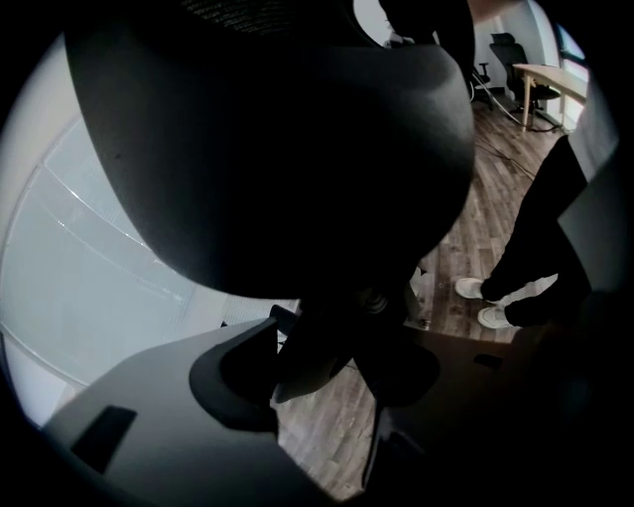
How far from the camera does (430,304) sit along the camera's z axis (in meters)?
0.83

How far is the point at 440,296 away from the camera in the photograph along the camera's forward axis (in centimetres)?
80.4

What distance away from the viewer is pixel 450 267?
2.713ft

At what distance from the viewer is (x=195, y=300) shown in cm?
82.1

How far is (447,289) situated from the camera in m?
0.79

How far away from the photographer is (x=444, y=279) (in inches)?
32.54
